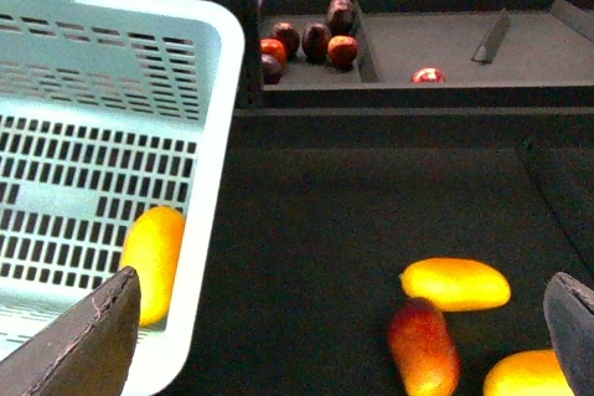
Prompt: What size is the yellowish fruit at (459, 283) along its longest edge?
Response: 0.124 m

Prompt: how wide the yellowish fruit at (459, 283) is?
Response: 0.062 m

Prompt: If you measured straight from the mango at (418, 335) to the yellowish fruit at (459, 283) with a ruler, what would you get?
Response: 0.101 m

